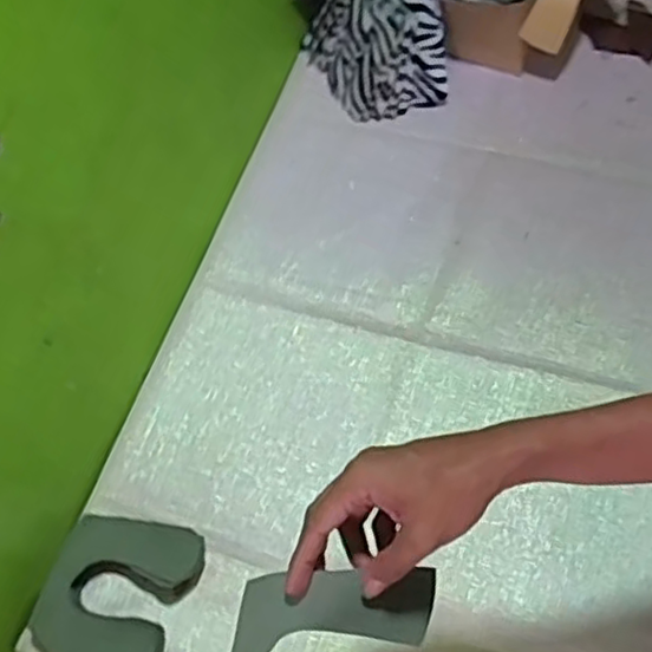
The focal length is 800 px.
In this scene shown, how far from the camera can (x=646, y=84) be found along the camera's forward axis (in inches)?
37.07

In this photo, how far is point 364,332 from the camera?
889 millimetres

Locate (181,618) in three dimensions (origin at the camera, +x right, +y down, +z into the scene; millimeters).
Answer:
(-140, 286, 784)

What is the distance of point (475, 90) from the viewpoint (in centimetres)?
98.4

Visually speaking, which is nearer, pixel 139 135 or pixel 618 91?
pixel 139 135

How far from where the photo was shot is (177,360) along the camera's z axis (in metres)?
0.918

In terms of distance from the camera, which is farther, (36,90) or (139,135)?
(139,135)

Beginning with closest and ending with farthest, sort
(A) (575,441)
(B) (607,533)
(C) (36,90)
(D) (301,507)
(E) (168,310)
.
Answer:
(A) (575,441) < (C) (36,90) < (B) (607,533) < (D) (301,507) < (E) (168,310)

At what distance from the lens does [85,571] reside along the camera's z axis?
2.587 ft

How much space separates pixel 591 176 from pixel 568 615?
49.3cm

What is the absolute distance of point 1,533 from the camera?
2.471 feet

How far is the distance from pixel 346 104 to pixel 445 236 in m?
0.230

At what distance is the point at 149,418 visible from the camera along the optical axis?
89.0cm

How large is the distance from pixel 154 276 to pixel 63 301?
0.477 feet

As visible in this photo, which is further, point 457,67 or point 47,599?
point 457,67

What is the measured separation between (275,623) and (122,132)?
505 mm

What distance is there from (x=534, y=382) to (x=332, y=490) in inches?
15.89

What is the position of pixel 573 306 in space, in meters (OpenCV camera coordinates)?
(0.269, -0.021, 0.851)

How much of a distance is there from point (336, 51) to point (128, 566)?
0.647 m

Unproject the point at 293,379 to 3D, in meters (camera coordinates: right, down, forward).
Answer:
(-0.034, 0.060, 0.881)

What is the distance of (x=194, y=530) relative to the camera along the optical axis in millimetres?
828

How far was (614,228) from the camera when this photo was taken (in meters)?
0.879

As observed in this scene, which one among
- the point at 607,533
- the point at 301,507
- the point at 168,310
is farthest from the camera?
the point at 168,310
